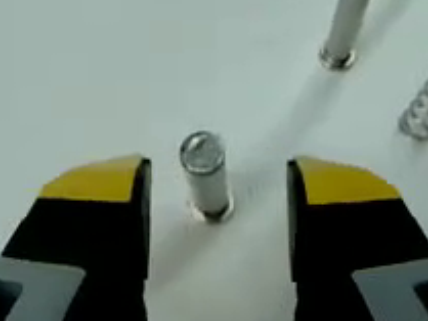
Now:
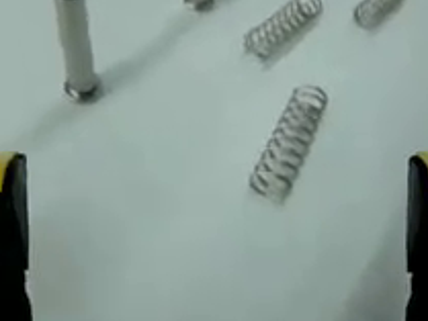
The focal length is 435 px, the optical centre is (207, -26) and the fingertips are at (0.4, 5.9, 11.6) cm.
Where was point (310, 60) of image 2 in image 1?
out of view
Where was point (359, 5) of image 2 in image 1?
out of view
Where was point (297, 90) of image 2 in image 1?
out of view
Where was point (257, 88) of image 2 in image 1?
[412, 187]
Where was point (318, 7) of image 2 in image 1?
out of view
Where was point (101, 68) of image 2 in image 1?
[230, 172]
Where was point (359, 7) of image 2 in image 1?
out of view
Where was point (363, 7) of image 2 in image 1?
out of view
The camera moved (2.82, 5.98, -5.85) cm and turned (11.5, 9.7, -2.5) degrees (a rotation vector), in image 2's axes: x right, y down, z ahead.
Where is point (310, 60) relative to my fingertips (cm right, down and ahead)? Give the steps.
In image 1: out of view, so can't triangulate
Depth: about 21.0 cm
Right of the camera: about 5.1 cm
Down from the camera: about 4.3 cm
Offset = (right, down, depth) - fingertips = (5.1, 4.3, 21.0) - (0.4, 5.9, 11.6) = (4.7, -1.6, 9.4) cm
Would closing now pinch that exact spot? no
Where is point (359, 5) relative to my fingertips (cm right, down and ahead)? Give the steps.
In image 1: out of view, so can't triangulate
Depth: about 24.3 cm
Right of the camera: about 8.9 cm
Down from the camera: about 1.8 cm
Offset = (right, down, depth) - fingertips = (8.9, 1.8, 24.3) - (0.4, 5.9, 11.6) = (8.5, -4.1, 12.7) cm
Would closing now pinch that exact spot? no
